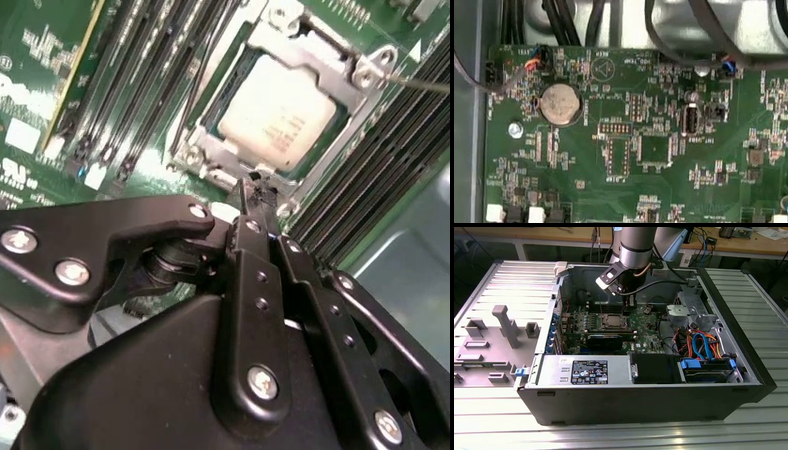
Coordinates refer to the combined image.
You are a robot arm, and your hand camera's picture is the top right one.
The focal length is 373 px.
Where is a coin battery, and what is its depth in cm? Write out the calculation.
Location: (559, 104)
Edge pixels: (545, 119), (576, 88)
Span in pixels = sqrt((576 - 545)^2 + (119 - 88)^2) = 44 px
Real span: about 2.2 cm
Distance from the camera = focal length * real span / span in pixels = 373 * 2.2 / 44 = 18.7 cm
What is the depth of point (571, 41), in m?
0.201
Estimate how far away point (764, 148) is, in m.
0.187
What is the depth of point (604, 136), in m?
0.191
